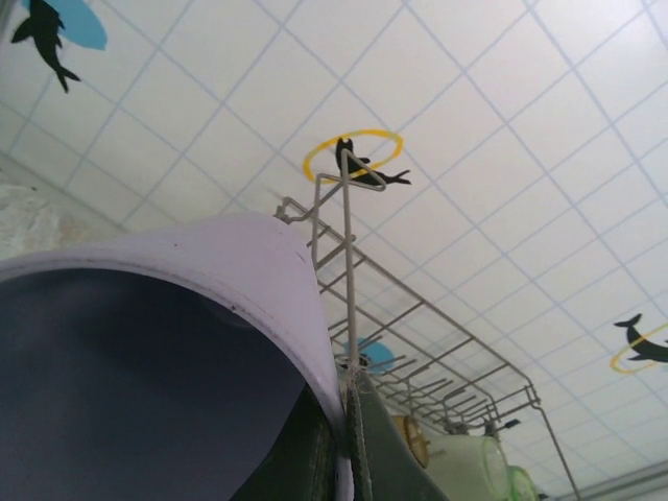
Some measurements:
**Does the surface at x=516, y=163 lie farther from the camera than the lilac cup at x=240, y=272?**
yes

**For the log: distance between the surface at x=516, y=163 and the lilac cup at x=240, y=272? No need to be exact.**
About 43 centimeters apart.

**how far away is the surface at x=237, y=105 from the camera in this shot
No need to be exact.**
Roughly 40 centimeters from the viewpoint.

**Say the depth of the surface at x=238, y=422. No need to be exact.**
Its depth is about 13 centimeters.

**Based on this photo, what's the distance between the surface at x=570, y=427 and the surface at x=214, y=379? No need to be exact.**
About 79 centimeters apart.

**For the log: distance between the surface at x=420, y=62 and the surface at x=19, y=187? No need to be exact.**
They're about 41 centimeters apart.

**i need the depth for the surface at x=214, y=379
No need to be exact.**
It's 15 centimeters away.

**Please report the distance between the lens and the surface at x=19, y=187. No need to be exact.**
41 centimeters, roughly.

